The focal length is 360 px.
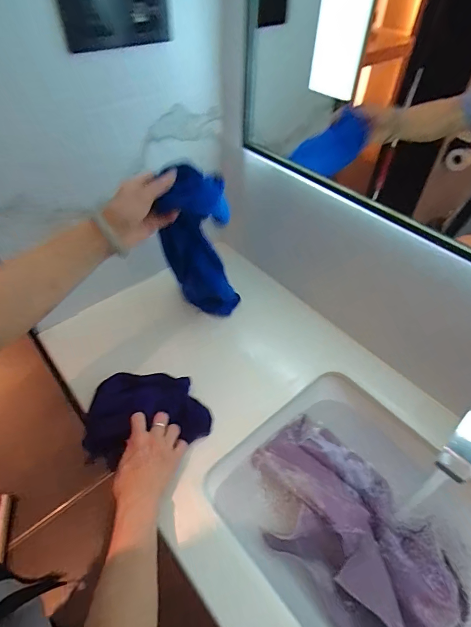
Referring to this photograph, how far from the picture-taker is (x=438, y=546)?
0.57 meters

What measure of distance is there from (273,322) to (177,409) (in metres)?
0.47

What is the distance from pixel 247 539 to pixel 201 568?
97 mm

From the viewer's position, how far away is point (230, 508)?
604 millimetres

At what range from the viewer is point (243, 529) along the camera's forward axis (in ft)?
1.93

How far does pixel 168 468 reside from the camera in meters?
0.53

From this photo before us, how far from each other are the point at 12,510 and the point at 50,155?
1.19 metres

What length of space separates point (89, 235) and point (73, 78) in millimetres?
280

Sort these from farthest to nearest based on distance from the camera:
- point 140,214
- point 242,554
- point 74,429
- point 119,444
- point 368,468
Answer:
point 74,429, point 368,468, point 119,444, point 242,554, point 140,214

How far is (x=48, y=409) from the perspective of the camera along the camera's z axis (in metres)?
1.56

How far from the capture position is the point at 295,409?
0.70m

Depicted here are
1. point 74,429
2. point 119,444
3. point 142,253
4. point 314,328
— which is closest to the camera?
point 119,444

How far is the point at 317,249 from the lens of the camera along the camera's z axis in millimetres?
899

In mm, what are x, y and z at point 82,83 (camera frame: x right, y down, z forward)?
(-232, -349, 549)

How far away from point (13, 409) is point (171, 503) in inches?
52.10

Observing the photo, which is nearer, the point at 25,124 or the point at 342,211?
the point at 25,124

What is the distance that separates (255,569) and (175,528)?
0.13 metres

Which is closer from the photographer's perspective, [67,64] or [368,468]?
[67,64]

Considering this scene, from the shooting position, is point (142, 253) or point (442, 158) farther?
point (442, 158)

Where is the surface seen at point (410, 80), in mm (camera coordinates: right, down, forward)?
(739, -984, 1530)

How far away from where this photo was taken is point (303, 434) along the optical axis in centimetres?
68.3

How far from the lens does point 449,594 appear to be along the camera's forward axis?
20.74 inches

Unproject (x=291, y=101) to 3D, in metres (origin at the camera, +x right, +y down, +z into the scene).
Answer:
(0.130, -0.493, 0.843)
